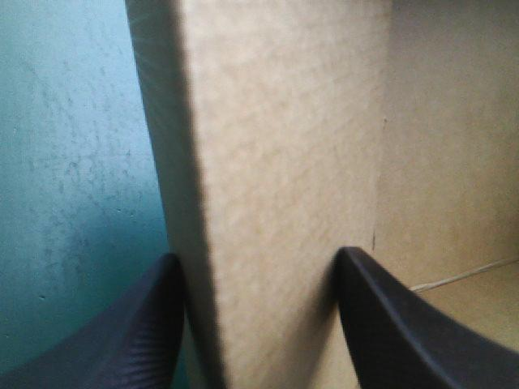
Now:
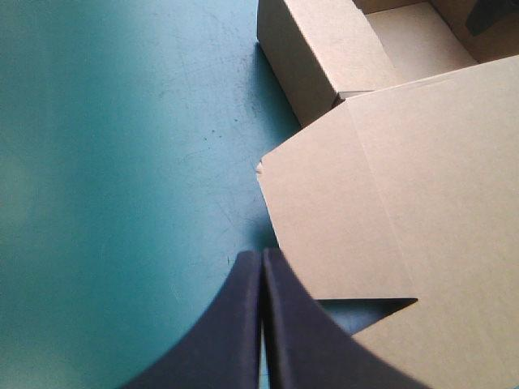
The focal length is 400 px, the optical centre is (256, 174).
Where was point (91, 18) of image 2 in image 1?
out of view
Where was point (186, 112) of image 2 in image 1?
out of view
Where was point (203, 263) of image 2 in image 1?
out of view
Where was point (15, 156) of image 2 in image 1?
out of view
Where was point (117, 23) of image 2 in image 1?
out of view
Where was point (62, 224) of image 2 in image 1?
out of view
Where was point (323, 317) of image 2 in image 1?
on the gripper
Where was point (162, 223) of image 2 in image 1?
out of view
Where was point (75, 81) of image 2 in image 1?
out of view
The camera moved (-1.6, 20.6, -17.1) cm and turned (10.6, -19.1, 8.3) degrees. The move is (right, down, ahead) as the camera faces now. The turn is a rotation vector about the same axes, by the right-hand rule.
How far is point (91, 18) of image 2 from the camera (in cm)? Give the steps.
Same point in image 1: out of view, so can't triangulate
Estimated depth ≈ 50.5 cm
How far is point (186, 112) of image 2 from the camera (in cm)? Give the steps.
Same point in image 1: out of view, so can't triangulate
Estimated depth ≈ 45.0 cm
